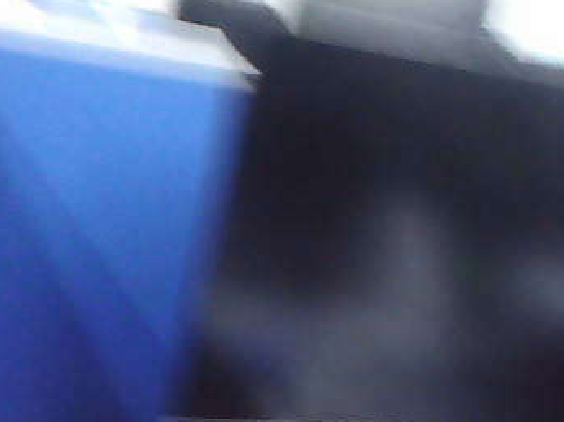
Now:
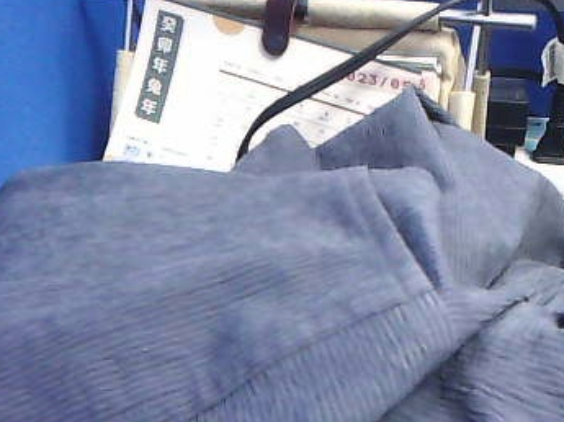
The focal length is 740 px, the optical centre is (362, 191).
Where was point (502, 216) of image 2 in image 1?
out of view
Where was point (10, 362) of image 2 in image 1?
out of view
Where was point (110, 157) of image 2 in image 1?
out of view
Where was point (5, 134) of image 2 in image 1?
out of view
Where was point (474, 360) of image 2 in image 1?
out of view
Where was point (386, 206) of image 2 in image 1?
out of view
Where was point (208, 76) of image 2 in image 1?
out of view
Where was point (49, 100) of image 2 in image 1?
out of view
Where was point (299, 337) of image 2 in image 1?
out of view
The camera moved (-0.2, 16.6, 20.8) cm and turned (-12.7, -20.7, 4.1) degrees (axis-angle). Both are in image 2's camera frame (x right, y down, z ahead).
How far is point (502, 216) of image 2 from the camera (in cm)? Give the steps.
In image 1: out of view, so can't triangulate
Depth by eye ≈ 25.0 cm
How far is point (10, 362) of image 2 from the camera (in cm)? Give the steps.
In image 1: out of view, so can't triangulate
Depth by eye ≈ 16.9 cm
